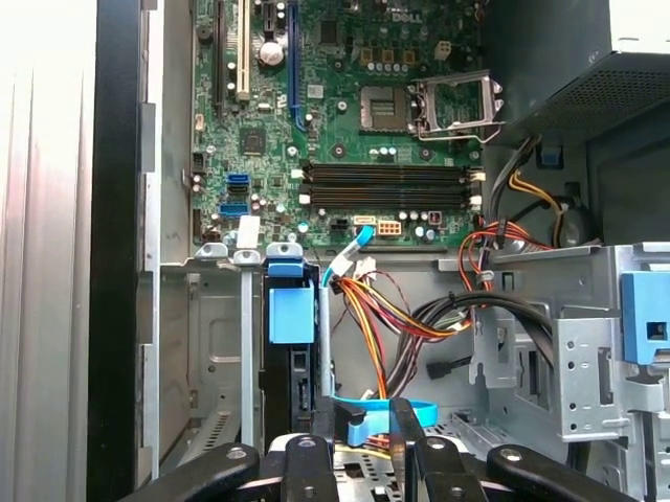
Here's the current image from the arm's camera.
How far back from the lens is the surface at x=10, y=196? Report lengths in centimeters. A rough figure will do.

34 cm

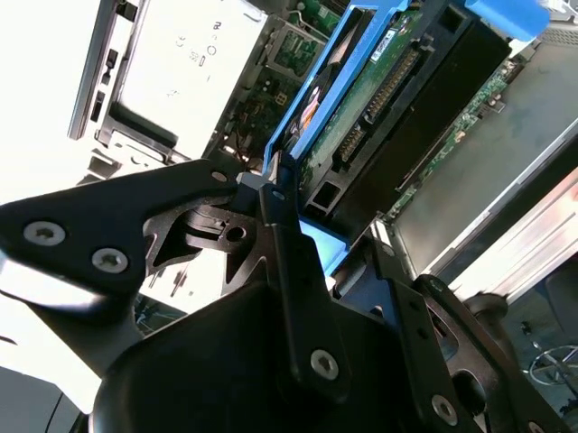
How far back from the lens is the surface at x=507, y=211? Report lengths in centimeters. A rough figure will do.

30 cm

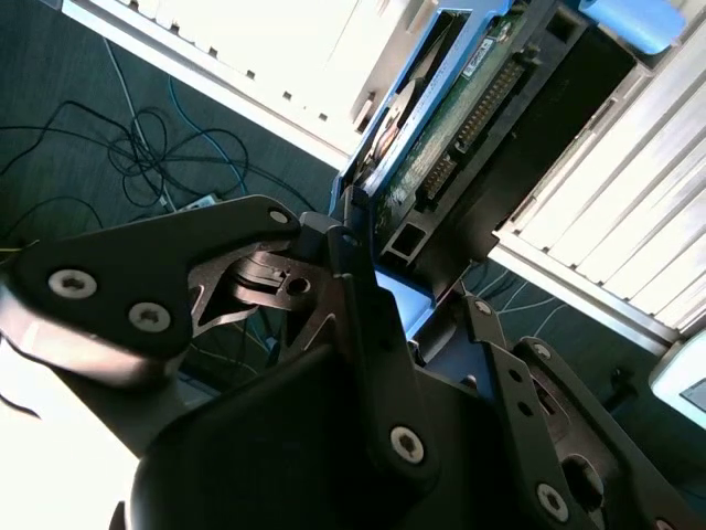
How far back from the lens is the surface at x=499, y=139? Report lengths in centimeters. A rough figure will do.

12 cm

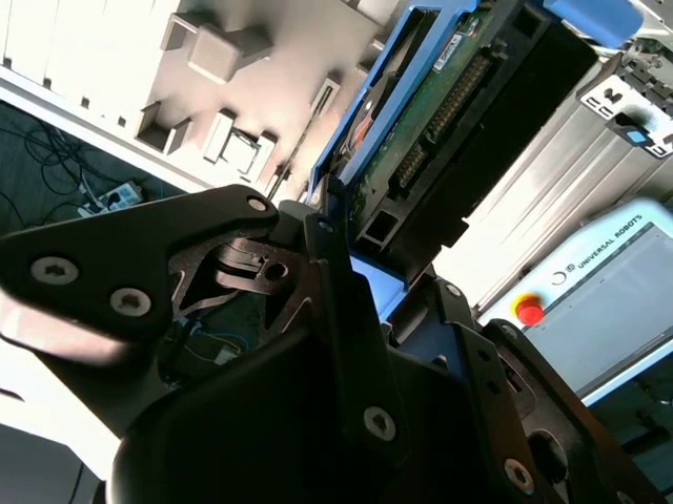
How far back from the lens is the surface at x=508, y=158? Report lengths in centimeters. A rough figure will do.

11 cm

